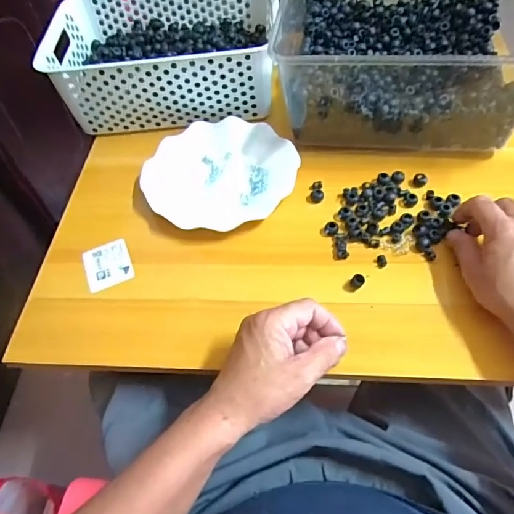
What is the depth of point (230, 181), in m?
0.551
